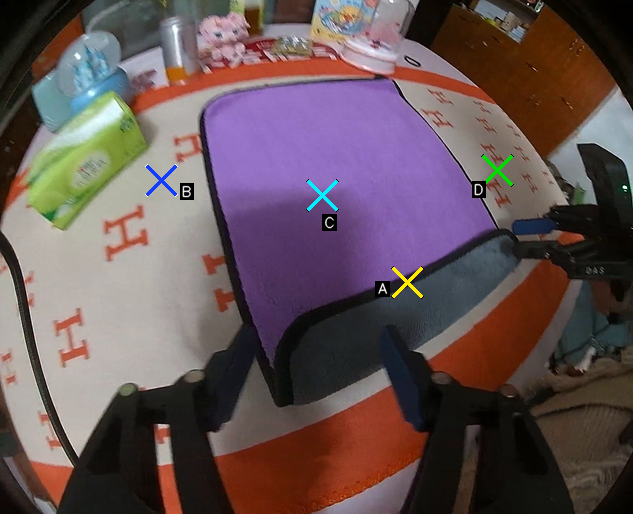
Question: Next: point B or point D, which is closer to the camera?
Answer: That would be point B.

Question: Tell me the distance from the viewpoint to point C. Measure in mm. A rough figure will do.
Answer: 197 mm from the camera.

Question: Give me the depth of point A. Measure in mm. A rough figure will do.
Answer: About 177 mm from the camera.

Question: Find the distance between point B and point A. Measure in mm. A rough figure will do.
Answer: The distance is about 231 mm.

